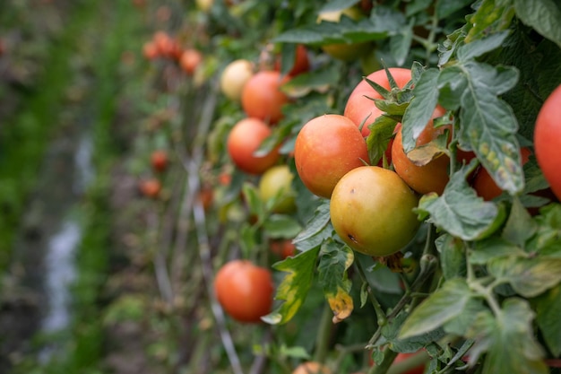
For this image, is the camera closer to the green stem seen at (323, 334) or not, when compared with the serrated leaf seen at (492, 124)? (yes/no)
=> No.
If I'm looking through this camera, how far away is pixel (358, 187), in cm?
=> About 60.8 centimeters.
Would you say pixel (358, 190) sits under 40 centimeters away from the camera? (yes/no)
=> No.
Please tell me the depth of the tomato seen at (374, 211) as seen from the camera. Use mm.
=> About 609 millimeters.
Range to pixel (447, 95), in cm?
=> About 56.3 centimeters.
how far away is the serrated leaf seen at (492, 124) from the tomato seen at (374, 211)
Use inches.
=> About 4.2 inches.
